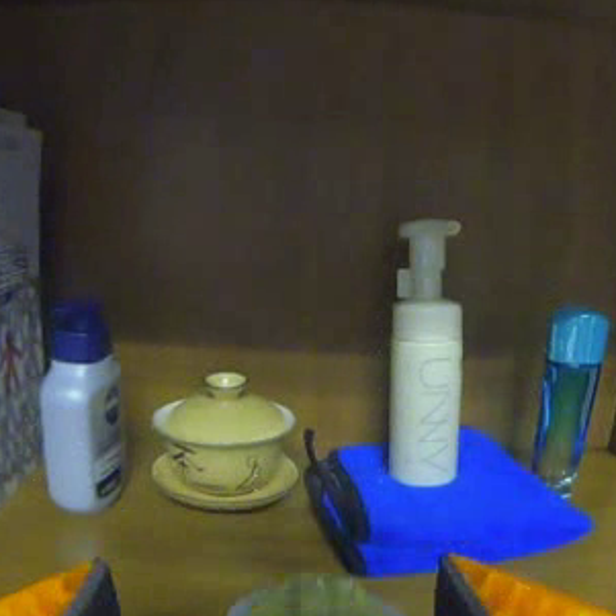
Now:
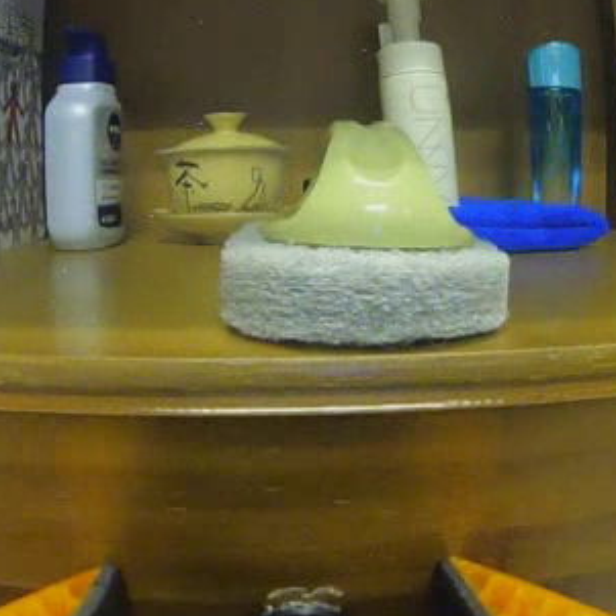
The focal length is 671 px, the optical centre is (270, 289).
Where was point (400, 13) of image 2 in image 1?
[422, 261]
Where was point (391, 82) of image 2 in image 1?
[403, 349]
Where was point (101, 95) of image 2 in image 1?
[97, 376]
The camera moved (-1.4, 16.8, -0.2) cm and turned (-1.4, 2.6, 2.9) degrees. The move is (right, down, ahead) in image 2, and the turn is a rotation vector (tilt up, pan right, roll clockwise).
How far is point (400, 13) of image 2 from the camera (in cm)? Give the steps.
Same point in image 1: (422, 261)
Lens distortion: too large to triangulate
Estimated depth ≈ 39.3 cm
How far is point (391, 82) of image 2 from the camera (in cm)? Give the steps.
Same point in image 1: (403, 349)
Lens distortion: too large to triangulate
Estimated depth ≈ 39.2 cm
